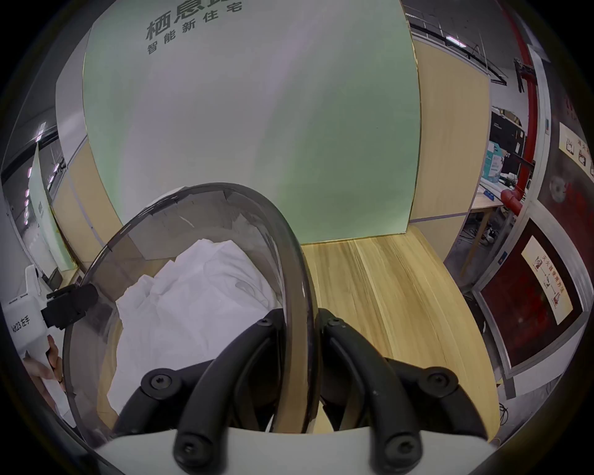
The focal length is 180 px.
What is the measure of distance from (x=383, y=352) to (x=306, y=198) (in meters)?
0.43

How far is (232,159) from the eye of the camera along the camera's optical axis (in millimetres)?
412

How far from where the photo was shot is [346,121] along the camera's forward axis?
355 millimetres

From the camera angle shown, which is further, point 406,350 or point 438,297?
point 438,297

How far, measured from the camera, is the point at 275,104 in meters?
0.33

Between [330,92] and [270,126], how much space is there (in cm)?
16.5

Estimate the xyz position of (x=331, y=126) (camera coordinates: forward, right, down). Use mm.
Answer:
(364, 83, -270)

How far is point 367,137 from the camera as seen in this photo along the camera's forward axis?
37.5 cm

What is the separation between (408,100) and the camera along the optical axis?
0.982 feet

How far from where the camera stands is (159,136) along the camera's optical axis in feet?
1.13

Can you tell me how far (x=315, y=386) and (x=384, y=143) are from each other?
19.65 inches

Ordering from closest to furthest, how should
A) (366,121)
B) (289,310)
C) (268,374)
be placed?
(268,374) → (289,310) → (366,121)

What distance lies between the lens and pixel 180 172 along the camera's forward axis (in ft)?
1.38

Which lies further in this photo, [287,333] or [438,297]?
[438,297]

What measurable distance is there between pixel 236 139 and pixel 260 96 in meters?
0.12

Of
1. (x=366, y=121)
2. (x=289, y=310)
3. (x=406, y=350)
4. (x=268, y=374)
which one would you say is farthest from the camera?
(x=366, y=121)

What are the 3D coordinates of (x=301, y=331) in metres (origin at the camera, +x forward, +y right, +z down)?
(0.082, 0.002, 0.048)

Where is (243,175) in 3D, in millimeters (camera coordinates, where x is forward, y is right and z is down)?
(441, -145, -167)

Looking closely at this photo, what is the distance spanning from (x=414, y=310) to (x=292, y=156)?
49.7 cm

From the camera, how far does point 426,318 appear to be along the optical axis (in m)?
0.33

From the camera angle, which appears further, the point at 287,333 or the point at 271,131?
the point at 271,131

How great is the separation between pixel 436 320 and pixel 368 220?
14.05 inches

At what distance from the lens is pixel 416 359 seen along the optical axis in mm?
262
